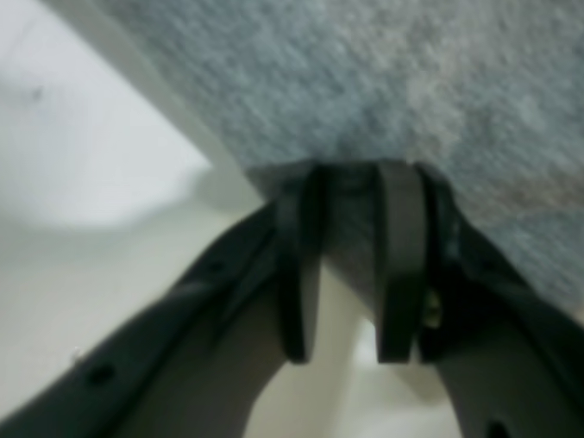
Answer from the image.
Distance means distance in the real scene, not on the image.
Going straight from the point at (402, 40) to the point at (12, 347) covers 12.0 cm.
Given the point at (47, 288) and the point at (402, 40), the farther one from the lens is the point at (47, 288).
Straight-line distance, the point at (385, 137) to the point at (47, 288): 8.9 cm.
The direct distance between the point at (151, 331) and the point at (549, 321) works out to 5.5 cm.
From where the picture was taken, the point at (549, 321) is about 6.1 cm away.
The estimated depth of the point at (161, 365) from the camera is 6.2 cm.
